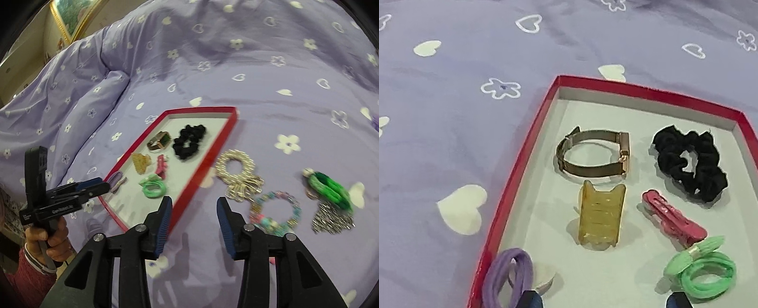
**Find the depth of the watch seen at [596, 155]. Use meters. Use a full sentence.**
Along the camera's viewing axis, the watch seen at [596, 155] is 0.265 metres out.

**Find the depth of the surface at [625, 168]. Use meters. Use a full sentence.**
Along the camera's viewing axis, the surface at [625, 168] is 0.238 metres out.

**Find the depth of the surface at [474, 265]. Use meters. Use a full sentence.**
Along the camera's viewing axis, the surface at [474, 265] is 0.174 metres out.

**Find the depth of the surface at [673, 279]. Use meters. Use a full sentence.**
Along the camera's viewing axis, the surface at [673, 279] is 0.177 metres out.

**Find the depth of the surface at [490, 77]. Use meters. Use a full sentence.**
Along the camera's viewing axis, the surface at [490, 77] is 0.327 metres out.

**Find the depth of the surface at [442, 221]. Use meters. Use a full sentence.**
Along the camera's viewing axis, the surface at [442, 221] is 0.194 metres out.

**Calculate the distance from the watch seen at [596, 155] to the surface at [625, 168]. Use meters. Use a full sentence.**
The direct distance between the watch seen at [596, 155] and the surface at [625, 168] works out to 0.035 metres.

**Estimate the camera's range to the surface at [554, 280]. Use meters. Use a full sentence.**
From the lens, the surface at [554, 280] is about 0.173 metres away.

